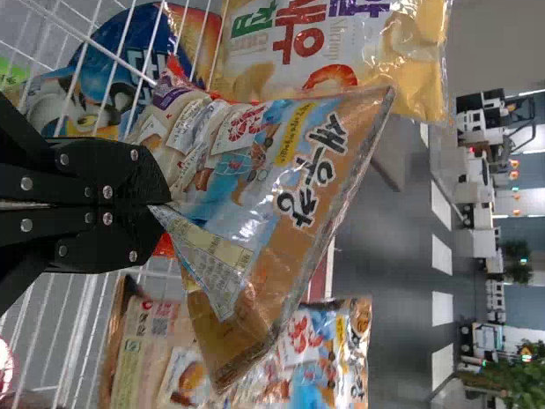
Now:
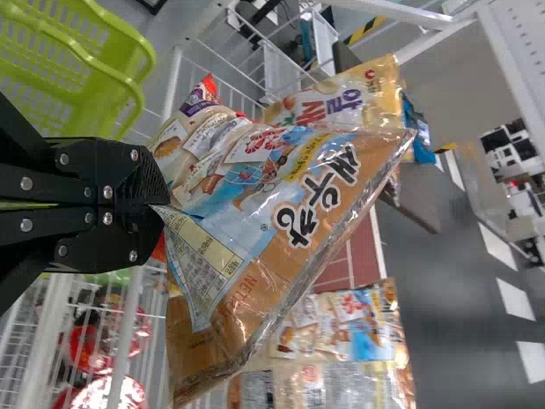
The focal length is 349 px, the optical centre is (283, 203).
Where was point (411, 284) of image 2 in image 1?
[356, 229]
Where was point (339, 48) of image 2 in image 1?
out of view
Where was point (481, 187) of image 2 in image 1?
[443, 147]
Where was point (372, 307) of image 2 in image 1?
[334, 343]
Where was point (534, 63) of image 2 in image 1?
out of view
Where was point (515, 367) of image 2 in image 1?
[424, 312]
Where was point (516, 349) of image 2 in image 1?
[430, 297]
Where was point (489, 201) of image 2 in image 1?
[447, 162]
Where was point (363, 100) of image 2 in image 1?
[391, 6]
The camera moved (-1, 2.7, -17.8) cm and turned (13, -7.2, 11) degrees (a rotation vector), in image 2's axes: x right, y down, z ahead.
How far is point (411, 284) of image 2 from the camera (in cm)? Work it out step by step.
Match in image 1: (356, 229)
Lens distortion: small
Without the rotation = (356, 229) rotated by (-13, 7.2, -11) degrees = (419, 293)
Shift in y = 293 - 284 = 9 px, too small to triangulate
Depth by eye ~ 313.1 cm
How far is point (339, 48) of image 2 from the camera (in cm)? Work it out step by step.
Match in image 1: out of view, so can't triangulate
Depth by eye ~ 153.6 cm
